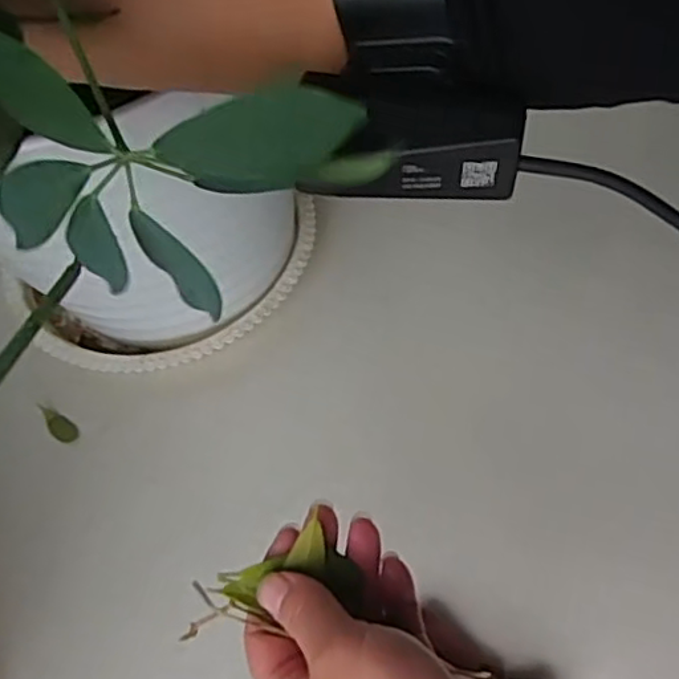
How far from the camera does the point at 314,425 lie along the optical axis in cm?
48.6

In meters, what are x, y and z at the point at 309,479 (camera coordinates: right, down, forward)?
(-0.016, 0.087, 0.473)

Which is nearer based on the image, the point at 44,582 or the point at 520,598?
the point at 520,598

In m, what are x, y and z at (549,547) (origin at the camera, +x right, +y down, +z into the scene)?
(0.125, 0.123, 0.429)

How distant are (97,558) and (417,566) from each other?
0.609ft

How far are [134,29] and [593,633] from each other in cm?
36.3

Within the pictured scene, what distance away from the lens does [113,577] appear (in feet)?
1.499

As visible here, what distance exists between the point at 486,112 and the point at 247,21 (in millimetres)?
82

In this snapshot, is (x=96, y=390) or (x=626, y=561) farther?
(x=96, y=390)

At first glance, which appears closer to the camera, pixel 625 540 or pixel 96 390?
pixel 625 540

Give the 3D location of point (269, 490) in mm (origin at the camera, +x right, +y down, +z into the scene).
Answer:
(-40, 92, 473)

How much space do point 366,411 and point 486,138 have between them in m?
0.287

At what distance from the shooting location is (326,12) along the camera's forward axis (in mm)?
234

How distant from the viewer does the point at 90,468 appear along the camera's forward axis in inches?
19.46

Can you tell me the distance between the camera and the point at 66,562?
46.5cm

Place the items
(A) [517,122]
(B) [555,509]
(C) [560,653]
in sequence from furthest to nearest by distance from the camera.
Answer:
(B) [555,509] → (C) [560,653] → (A) [517,122]

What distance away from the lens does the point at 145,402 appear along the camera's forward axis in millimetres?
507

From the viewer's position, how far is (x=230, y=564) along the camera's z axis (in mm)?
453

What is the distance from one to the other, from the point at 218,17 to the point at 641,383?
334 mm

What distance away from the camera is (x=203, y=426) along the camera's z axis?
1.628 feet

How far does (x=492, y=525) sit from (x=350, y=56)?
29.7cm

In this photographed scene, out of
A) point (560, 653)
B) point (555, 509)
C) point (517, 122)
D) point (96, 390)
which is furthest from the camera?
point (96, 390)

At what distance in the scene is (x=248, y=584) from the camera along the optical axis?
0.935ft
